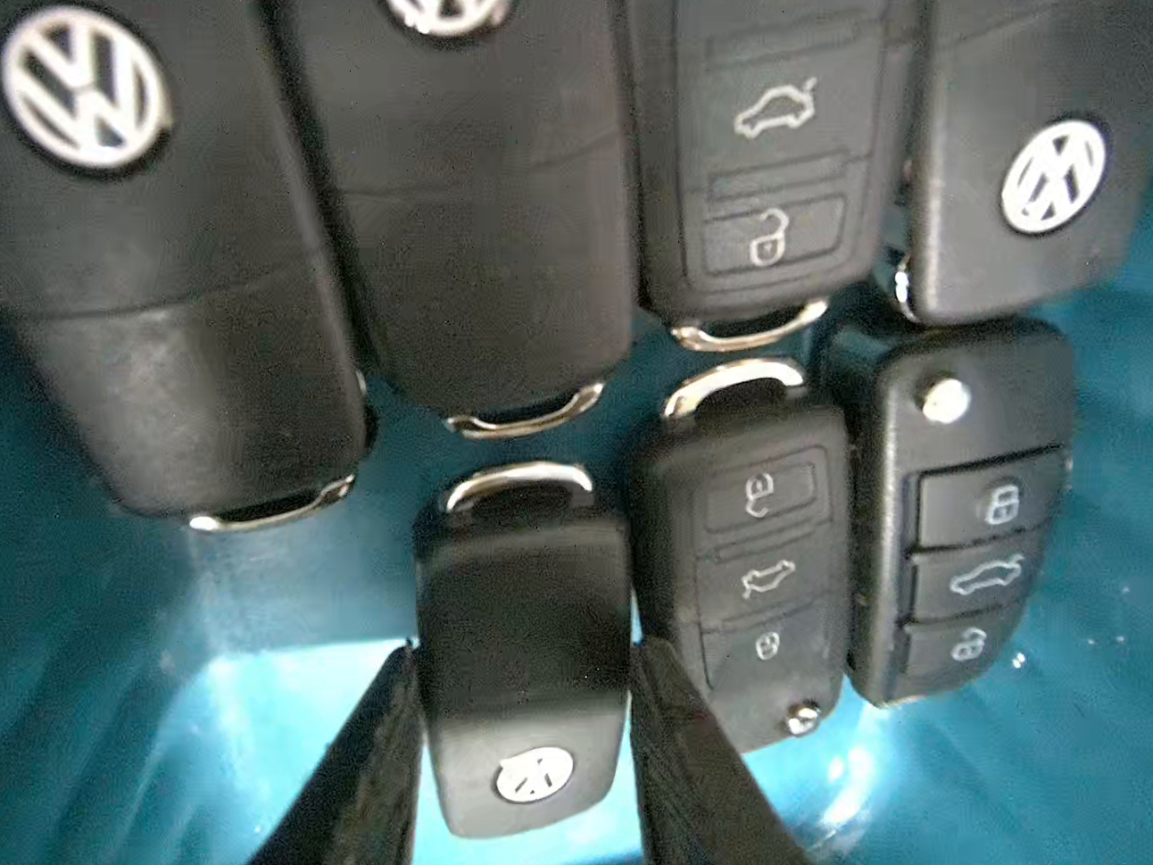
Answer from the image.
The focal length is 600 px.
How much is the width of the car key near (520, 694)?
3.0 centimeters.
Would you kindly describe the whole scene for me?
Seven black car key fobs lie close together on a glossy blue-teal surface, some showing a round VW emblem and others showing buttons with lock and car symbols. Several have shiny metal loops at one end. Two dark gripper fingers reach in from the bottom edge, on either side of one of the fobs.
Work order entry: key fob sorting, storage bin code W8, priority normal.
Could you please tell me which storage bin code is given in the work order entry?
The storage bin code is W8.
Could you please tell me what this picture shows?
It shows a group of black car key fobs, several with Volkswagen logos, lying on a shiny blue-teal surface, with dark gripper fingers on either side of one of them.
